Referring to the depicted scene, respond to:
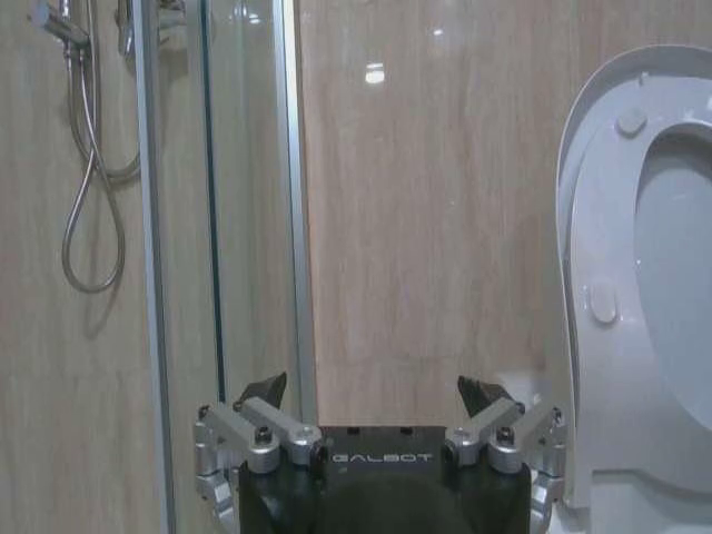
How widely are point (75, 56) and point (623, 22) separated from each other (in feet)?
4.05

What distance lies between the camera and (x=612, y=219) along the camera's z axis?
1.541 ft

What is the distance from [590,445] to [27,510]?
1.17 m

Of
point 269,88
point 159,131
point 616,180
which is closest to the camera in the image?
point 159,131

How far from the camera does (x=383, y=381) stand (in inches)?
31.06

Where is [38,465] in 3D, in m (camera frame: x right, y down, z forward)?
(-0.759, 0.350, 0.872)

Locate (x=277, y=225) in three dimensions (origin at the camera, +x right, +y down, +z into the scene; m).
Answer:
(-0.163, -0.069, 0.748)

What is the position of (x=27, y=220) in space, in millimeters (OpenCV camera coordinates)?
(-814, -92, 902)

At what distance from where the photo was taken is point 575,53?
78.5cm

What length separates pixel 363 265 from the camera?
2.644 ft

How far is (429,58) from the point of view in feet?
2.67

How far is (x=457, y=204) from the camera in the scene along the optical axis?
796mm

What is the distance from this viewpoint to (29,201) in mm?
903

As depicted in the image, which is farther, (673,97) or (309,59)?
(309,59)

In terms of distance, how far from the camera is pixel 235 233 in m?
0.52

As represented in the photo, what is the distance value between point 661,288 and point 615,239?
0.12 m

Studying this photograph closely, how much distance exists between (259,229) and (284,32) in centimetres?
36.8

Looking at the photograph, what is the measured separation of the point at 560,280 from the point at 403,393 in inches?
16.44

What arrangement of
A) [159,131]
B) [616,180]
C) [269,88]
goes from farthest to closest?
[269,88]
[616,180]
[159,131]

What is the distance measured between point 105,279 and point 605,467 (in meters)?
1.03

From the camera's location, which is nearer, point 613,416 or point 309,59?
point 613,416

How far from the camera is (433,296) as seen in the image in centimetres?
79.0

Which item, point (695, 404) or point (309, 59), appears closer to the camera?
point (695, 404)
